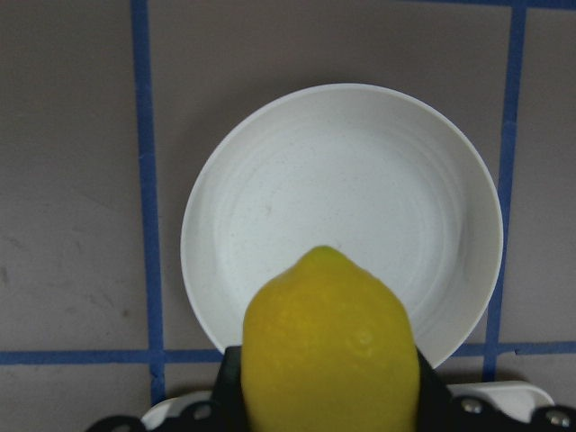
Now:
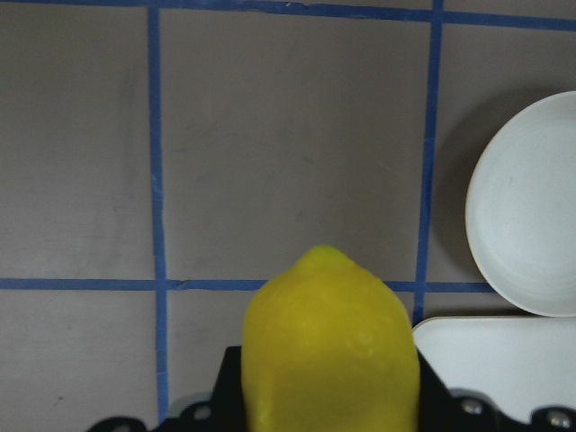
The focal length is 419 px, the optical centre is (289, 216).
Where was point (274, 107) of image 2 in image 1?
out of view
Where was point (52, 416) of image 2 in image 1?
out of view
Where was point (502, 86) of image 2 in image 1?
[248, 79]
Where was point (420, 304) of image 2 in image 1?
[160, 379]
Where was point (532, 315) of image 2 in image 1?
hidden
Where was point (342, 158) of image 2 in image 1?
[21, 184]
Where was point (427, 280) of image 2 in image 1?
[165, 347]
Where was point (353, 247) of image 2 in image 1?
[53, 305]
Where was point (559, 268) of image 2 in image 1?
hidden
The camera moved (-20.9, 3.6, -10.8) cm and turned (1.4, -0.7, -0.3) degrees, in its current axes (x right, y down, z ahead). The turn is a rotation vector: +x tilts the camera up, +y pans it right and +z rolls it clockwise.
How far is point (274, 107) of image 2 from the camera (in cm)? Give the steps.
Match in image 1: out of view, so can't triangulate
Depth by eye ≈ 35.8 cm
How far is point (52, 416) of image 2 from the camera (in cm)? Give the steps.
Match in image 1: out of view, so can't triangulate
Depth by eye ≈ 38.8 cm
